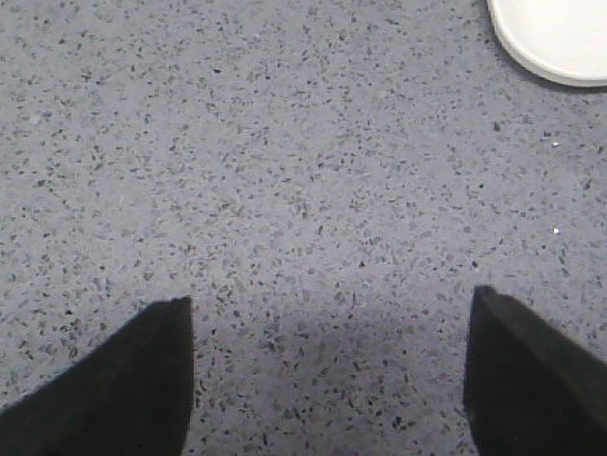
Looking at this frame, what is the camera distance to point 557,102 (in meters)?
0.252

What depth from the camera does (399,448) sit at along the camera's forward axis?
0.660 feet

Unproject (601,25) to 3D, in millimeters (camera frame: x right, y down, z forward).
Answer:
(129, -88, 266)

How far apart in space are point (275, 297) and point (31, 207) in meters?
0.093

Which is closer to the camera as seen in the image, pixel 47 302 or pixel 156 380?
pixel 156 380

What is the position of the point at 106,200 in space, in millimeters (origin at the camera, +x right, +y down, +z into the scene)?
(-71, -10, 233)

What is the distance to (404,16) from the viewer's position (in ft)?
0.880

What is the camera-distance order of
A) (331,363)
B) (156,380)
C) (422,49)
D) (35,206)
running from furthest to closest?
1. (422,49)
2. (35,206)
3. (331,363)
4. (156,380)

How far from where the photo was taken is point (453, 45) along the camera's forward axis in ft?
0.860

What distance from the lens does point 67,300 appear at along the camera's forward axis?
219mm

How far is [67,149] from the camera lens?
0.241 meters

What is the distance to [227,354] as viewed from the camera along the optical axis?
0.696 feet

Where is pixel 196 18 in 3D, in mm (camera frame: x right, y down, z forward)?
(-45, -88, 266)

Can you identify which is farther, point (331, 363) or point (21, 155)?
point (21, 155)

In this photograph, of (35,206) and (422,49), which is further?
(422,49)

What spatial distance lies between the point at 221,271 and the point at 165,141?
57 millimetres

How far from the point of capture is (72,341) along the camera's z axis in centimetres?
21.3

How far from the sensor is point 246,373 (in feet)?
0.688

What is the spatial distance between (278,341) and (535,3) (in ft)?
0.605

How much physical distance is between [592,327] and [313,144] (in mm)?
119

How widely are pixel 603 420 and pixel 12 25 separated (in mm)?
265

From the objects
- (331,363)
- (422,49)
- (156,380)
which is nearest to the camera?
(156,380)
